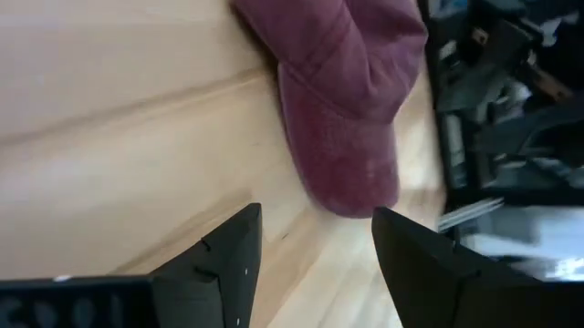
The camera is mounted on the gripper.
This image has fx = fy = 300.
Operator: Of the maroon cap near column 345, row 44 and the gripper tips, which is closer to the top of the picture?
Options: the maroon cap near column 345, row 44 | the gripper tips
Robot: the maroon cap near column 345, row 44
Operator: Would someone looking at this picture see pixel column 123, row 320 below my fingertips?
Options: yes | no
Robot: yes
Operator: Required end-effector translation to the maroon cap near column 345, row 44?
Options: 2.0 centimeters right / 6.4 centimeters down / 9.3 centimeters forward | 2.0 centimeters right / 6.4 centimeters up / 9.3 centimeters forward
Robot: 2.0 centimeters right / 6.4 centimeters up / 9.3 centimeters forward
